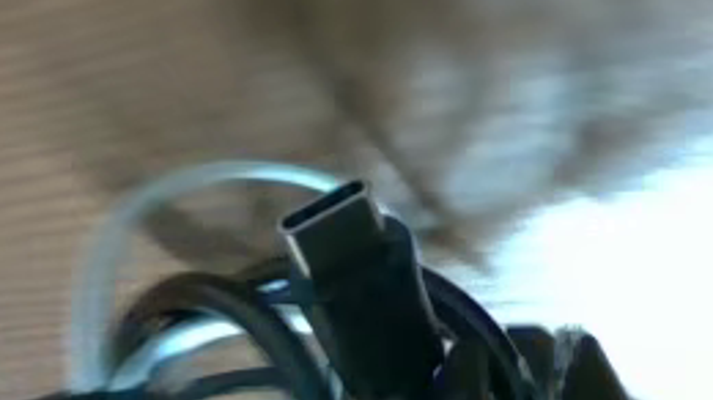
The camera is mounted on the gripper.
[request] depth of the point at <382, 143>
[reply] 182 mm
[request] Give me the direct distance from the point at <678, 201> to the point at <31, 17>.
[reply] 144 mm
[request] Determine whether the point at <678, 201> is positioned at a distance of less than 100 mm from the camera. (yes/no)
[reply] No
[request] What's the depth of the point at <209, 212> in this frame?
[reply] 206 mm
